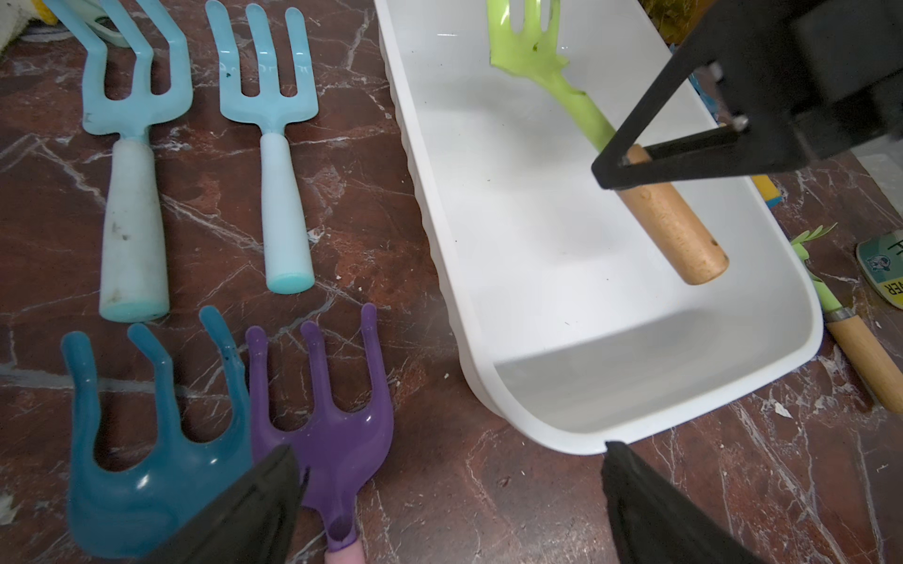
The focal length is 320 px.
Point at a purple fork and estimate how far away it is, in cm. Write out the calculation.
Pixel: (340, 445)
Endpoints: (251, 439), (392, 431)
Apparent size = √((392 - 251)² + (439 - 431)²) = 141 px
Physical size ≈ 7.1 cm
Distance from the camera = focal length × physical size / apparent size = 320 × 7.1 / 141 = 16.1 cm
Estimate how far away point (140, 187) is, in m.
0.178
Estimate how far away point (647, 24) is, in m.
0.280
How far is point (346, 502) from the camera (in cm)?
16.0
